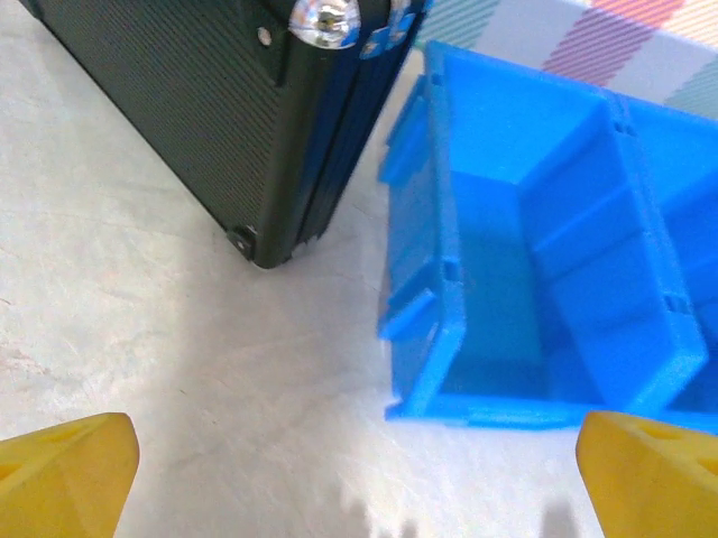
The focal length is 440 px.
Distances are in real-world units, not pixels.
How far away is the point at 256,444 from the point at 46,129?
26.6 cm

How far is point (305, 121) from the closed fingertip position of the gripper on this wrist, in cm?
12.0

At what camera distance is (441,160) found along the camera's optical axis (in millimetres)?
253

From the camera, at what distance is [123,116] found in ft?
1.08

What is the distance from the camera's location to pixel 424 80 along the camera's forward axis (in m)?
0.29

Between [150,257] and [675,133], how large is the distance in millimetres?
413

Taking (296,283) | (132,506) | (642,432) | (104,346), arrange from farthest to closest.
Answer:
(296,283)
(104,346)
(132,506)
(642,432)

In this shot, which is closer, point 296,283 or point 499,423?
point 499,423

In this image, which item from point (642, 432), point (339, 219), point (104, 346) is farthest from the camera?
point (339, 219)

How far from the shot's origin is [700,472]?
6.5cm

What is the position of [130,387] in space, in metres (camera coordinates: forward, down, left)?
(0.262, 0.070, 0.133)

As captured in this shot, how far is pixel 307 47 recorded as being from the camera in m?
0.14

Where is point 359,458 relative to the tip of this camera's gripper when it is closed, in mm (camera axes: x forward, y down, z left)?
(188, 86, -4)

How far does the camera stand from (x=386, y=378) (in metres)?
0.31

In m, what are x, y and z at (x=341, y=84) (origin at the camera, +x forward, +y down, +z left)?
(0.159, -0.067, 0.004)

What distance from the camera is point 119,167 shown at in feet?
1.03

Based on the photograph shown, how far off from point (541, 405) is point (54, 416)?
28.5cm

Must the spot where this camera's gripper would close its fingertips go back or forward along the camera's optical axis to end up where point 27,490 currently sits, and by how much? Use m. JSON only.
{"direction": "back", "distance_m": 0.029}

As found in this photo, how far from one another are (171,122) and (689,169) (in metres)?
0.43

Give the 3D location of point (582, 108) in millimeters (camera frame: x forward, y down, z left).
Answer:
(330, -123, -174)

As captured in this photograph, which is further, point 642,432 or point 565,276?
point 565,276

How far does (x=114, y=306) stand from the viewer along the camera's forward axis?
277 mm

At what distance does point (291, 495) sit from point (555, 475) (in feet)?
0.62

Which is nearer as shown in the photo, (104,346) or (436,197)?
(436,197)

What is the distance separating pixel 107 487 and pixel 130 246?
0.795 ft

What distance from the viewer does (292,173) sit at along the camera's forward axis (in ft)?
0.65

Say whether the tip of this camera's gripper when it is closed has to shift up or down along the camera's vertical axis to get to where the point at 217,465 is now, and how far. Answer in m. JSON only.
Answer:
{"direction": "down", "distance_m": 0.080}
